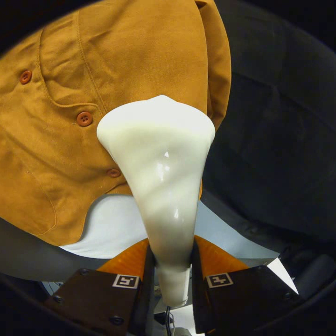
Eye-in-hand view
How far into the scene is the spot at pixel (73, 124), counting from the camera?
From the look of it, the spot at pixel (73, 124) is 113 millimeters from the camera.
Depth to the spot at pixel (85, 135), please.
The estimated depth of the spot at pixel (85, 135) from the camera is 125 millimeters.
What's the depth of the spot at pixel (169, 244) in this frame?
The camera depth at the spot at pixel (169, 244) is 105 millimeters.
Estimate depth: the spot at pixel (275, 229).
In this image, the depth of the spot at pixel (275, 229) is roughly 529 millimeters.
Do you think the spot at pixel (102, 102) or the spot at pixel (117, 261) is closer to the camera?
In the comparison between the spot at pixel (102, 102) and the spot at pixel (117, 261), the closer to the camera is the spot at pixel (117, 261).
Measure the spot at pixel (73, 124) to the spot at pixel (102, 102), straight line.
Measured in 3D, the distance from the spot at pixel (73, 124) to the spot at pixel (102, 102) is 34 millimeters.
